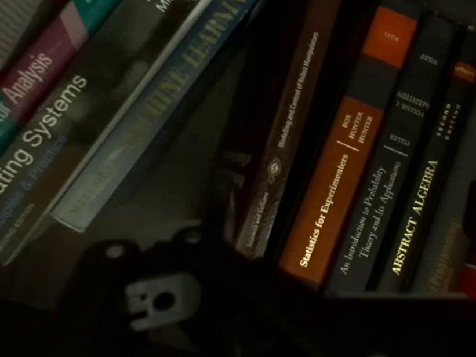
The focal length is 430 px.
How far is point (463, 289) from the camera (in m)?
0.29
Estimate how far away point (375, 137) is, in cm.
28.6
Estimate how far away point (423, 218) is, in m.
0.29
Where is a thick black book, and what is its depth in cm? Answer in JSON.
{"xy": [384, 178], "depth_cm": 29.0}
